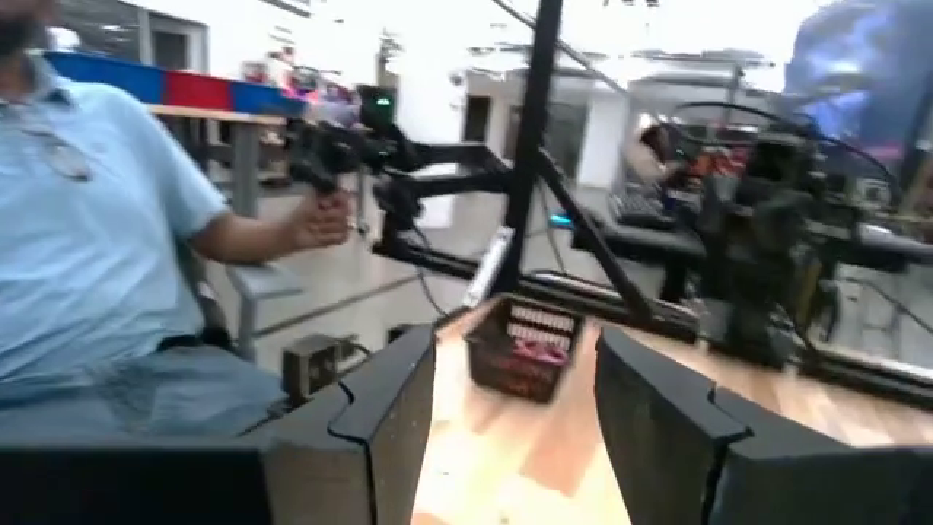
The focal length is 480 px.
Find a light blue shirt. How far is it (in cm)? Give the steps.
Location: (95, 293)
Opposite edges: (112, 88), (112, 359)
Apparent size = 359 - 88 = 271 px
True size: about 41.6 cm
Depth = focal length * true size / apparent size = 480 * 41.6 / 271 = 73.7 cm
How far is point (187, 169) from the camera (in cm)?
82.9
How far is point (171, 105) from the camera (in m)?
2.808
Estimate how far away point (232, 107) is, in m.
3.155
